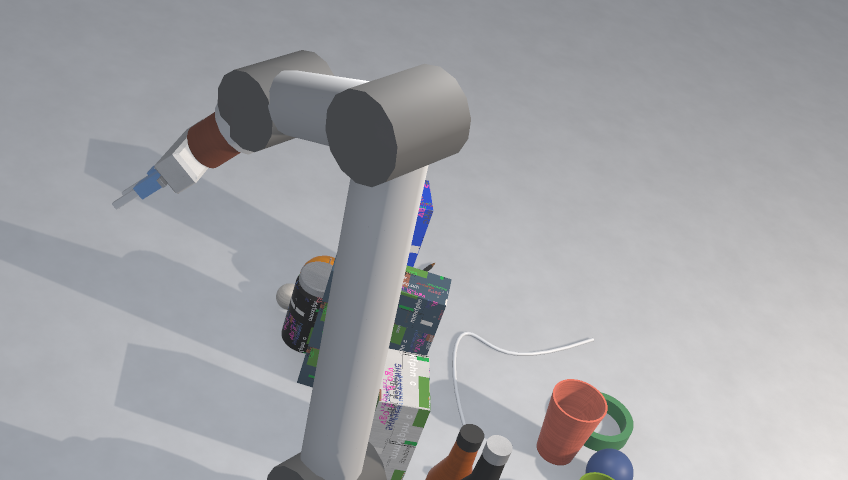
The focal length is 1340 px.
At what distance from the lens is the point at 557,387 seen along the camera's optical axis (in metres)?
1.87

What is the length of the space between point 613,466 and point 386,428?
1.138 ft

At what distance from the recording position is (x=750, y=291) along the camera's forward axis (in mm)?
2350

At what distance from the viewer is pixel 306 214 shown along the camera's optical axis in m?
2.18

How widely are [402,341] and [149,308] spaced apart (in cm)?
38.3

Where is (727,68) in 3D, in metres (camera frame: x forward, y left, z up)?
(2.962, -0.672, 0.380)

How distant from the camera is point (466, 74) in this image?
8.670ft

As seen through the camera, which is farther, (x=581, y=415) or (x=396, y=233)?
(x=581, y=415)

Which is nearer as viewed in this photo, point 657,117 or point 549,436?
point 549,436

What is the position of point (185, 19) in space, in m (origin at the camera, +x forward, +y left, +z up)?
(2.517, 0.449, 0.415)

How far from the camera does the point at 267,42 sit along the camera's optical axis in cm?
253.4

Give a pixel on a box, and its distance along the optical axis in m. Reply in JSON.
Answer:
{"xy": [401, 410], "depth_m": 1.682}

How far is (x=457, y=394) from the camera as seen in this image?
6.395 ft

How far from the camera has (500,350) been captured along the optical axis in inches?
80.66

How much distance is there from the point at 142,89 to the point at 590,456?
1001 mm

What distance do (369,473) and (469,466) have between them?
120mm

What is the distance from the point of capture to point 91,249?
197.9 centimetres

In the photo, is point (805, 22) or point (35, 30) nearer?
point (35, 30)
